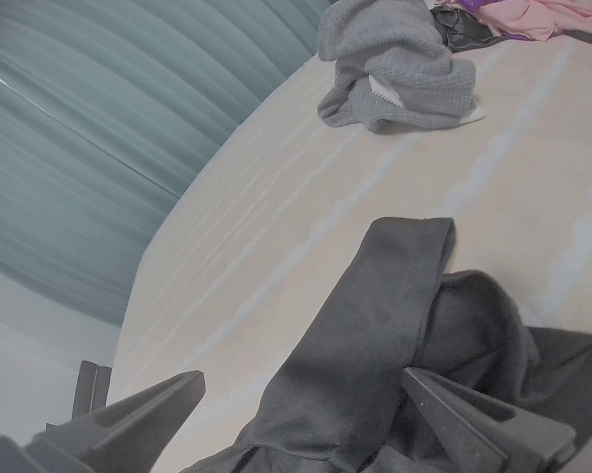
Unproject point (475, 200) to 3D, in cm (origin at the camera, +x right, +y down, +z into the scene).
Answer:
(11.0, -2.5, 11.1)

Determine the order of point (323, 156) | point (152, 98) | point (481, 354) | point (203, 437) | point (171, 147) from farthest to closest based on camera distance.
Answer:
point (171, 147), point (152, 98), point (323, 156), point (203, 437), point (481, 354)

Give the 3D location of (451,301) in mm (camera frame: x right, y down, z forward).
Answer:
(72, 28, 83)

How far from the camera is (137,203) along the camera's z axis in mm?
1254

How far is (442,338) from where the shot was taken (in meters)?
0.079

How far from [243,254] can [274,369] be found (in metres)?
0.148

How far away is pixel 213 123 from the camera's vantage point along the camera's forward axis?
1165 mm

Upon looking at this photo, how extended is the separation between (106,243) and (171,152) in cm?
86.7

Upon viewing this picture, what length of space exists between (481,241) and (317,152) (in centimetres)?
21.6

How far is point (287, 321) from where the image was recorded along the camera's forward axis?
0.159 metres

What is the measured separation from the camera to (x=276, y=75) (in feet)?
3.625

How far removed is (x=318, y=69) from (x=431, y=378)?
2.461 feet

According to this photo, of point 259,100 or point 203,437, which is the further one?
point 259,100

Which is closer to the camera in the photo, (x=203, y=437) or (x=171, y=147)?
(x=203, y=437)

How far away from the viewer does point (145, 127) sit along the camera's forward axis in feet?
3.419

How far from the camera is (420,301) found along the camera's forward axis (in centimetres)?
9.0

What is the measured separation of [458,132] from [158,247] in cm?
97.9

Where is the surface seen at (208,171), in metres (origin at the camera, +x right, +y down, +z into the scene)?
(-0.343, -0.262, 0.816)

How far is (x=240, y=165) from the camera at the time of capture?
488 mm

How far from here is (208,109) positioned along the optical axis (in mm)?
1112

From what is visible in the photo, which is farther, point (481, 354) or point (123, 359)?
point (123, 359)

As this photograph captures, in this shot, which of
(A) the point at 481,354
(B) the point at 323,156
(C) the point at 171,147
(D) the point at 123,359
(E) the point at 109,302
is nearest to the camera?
(A) the point at 481,354

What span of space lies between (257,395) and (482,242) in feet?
0.606
